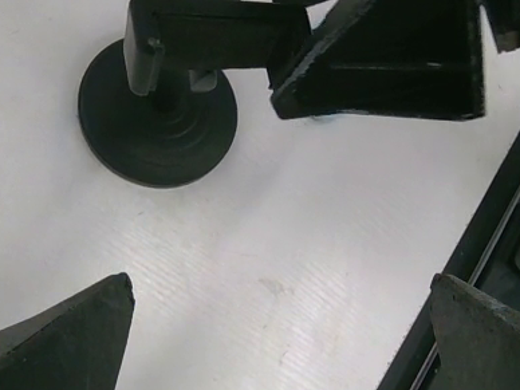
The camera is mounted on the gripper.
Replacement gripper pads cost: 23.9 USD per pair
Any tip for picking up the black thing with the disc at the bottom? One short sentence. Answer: Grip one of the slim black parts of its upper section and lift slowly so it doesn't tip.
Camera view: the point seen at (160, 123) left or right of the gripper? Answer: Left
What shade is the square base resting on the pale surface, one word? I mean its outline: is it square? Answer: Round
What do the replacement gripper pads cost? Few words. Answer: 23.9 USD per pair
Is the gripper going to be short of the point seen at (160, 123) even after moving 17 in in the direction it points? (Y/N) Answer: N
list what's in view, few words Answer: black object with disc base, pale surface, gripper fingers, dark edge at right
